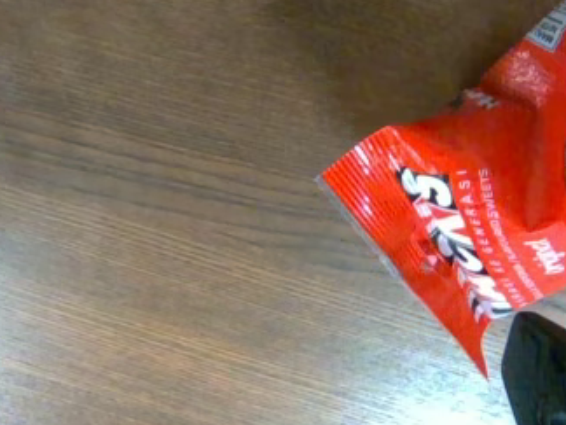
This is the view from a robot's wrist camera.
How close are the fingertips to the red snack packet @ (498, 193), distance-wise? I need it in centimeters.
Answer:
About 12.4 centimetres.
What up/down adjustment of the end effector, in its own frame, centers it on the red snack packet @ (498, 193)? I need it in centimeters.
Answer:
2.0 centimetres down.
